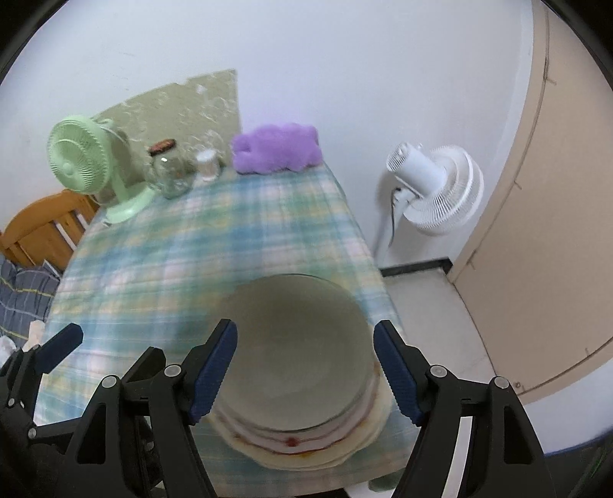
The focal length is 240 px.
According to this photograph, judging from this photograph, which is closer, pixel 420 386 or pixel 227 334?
pixel 420 386

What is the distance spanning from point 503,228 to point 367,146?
73.9 centimetres

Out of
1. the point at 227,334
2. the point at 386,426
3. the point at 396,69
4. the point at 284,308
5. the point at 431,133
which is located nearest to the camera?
the point at 227,334

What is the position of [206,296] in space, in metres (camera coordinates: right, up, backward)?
(-0.148, -0.052, -0.334)

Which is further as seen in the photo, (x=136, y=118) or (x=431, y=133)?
(x=431, y=133)

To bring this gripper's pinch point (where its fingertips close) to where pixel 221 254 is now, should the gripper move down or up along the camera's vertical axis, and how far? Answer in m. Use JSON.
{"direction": "up", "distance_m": 0.049}

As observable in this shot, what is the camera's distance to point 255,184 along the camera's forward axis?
53.2 cm

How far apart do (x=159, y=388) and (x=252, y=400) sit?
0.09 meters

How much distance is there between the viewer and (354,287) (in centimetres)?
34.4

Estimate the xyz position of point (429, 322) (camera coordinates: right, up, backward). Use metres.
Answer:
(0.638, -0.307, -1.058)

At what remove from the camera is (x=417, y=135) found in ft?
2.04

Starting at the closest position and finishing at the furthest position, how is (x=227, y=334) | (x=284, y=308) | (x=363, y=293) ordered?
(x=227, y=334) < (x=284, y=308) < (x=363, y=293)

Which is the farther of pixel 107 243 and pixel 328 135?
pixel 328 135

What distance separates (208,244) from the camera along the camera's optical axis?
1.327ft

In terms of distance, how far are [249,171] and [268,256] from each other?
28.6cm

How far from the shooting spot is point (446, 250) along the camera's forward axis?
1153mm

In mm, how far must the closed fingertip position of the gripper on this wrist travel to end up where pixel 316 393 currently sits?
49

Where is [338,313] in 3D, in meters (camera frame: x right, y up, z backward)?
(0.026, -0.038, -0.174)

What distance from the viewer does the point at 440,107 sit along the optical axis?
1.772 ft

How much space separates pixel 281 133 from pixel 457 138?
629mm

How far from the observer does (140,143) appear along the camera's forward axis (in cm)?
48.5

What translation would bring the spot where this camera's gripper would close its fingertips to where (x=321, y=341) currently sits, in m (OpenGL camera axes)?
(0.011, -0.020, -0.032)

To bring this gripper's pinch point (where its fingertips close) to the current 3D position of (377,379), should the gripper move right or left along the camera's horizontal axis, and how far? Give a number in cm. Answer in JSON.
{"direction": "right", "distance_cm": 7.2}

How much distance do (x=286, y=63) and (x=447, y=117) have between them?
1.767 ft

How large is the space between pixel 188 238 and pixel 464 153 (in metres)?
0.71

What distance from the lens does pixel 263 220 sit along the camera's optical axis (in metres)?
0.45

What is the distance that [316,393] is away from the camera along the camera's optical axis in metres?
0.14
